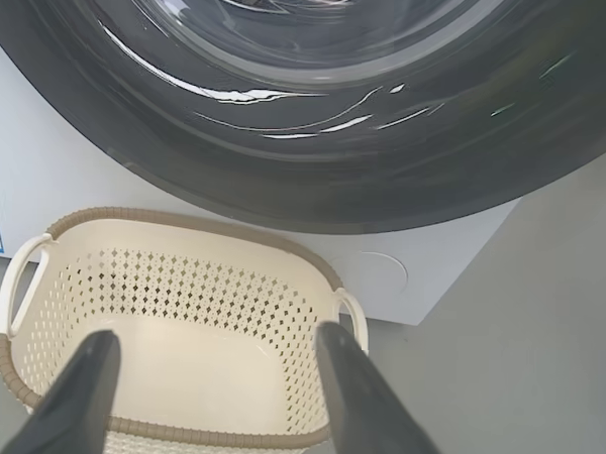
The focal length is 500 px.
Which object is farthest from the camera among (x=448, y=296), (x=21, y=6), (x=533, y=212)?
(x=533, y=212)

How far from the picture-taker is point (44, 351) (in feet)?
1.328

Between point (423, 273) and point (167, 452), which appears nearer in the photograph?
point (167, 452)

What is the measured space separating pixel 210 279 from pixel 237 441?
0.222 m

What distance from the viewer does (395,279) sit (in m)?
0.569

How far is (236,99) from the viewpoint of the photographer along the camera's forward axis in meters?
0.373

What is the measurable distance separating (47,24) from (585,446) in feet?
2.252

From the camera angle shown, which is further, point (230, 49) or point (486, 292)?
point (486, 292)

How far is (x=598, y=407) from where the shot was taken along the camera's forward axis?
0.646 meters

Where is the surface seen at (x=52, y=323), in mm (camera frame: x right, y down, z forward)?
(-225, 88, 417)

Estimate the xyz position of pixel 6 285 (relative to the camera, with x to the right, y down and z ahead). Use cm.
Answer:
(-22.0, 4.4, 34.2)

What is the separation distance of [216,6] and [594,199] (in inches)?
36.54

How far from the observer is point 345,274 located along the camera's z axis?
0.556 metres

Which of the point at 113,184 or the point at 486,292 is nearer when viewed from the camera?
the point at 113,184

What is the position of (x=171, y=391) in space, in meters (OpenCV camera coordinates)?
(-0.131, 0.167, 0.476)

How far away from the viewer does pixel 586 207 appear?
3.350 ft

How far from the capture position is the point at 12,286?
34.5 centimetres

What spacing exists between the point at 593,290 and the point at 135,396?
71.9 centimetres

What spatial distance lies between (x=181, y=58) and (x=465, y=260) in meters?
0.359

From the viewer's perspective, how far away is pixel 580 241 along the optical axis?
92.0cm

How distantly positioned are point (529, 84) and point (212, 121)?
0.731 feet

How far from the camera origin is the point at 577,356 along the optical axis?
703mm

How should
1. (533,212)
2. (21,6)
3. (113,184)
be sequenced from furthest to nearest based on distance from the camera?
(533,212) → (113,184) → (21,6)
